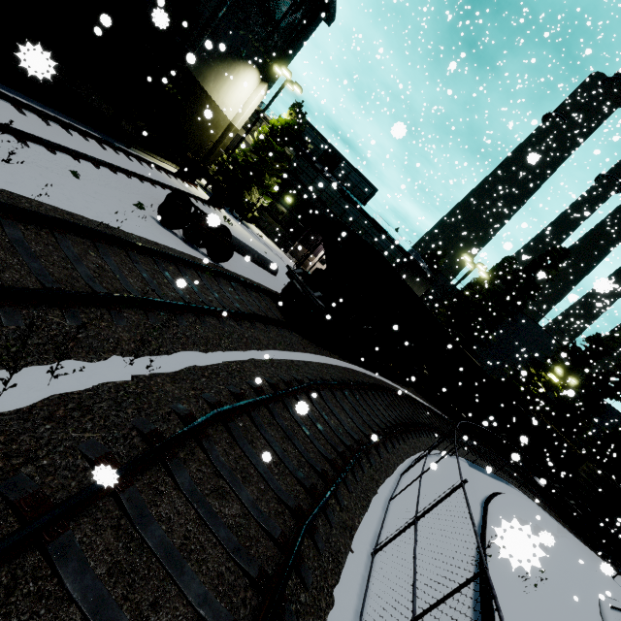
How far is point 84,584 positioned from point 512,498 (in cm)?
2174

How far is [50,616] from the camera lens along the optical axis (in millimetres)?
2275

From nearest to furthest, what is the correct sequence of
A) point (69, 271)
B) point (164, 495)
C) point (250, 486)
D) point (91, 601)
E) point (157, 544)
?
point (91, 601)
point (157, 544)
point (164, 495)
point (250, 486)
point (69, 271)

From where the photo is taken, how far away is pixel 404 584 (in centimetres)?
552

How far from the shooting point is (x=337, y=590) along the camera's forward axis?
172 inches

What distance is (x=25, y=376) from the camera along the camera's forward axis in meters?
3.55

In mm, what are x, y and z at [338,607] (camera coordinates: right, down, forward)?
(373, 4007, 4184)

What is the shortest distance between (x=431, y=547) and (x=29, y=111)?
16.4m

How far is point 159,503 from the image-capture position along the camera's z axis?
3451mm

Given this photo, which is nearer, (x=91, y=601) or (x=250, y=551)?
(x=91, y=601)

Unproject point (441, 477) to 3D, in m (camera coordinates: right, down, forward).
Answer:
(4.97, 6.33, 11.74)

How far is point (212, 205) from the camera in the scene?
19.7 metres

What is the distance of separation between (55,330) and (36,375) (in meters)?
0.79

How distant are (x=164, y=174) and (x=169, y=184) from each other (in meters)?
1.66

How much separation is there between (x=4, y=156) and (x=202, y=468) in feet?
26.4

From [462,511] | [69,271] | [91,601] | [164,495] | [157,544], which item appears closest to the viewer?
[91,601]

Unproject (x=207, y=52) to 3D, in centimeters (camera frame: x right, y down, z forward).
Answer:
(-562, -1400, 1688)

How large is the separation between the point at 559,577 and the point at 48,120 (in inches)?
980

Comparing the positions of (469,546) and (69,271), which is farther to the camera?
(469,546)

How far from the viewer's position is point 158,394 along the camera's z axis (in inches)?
184

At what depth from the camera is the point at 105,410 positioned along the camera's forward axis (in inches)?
152

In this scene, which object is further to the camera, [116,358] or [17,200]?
[17,200]

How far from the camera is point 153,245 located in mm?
8828
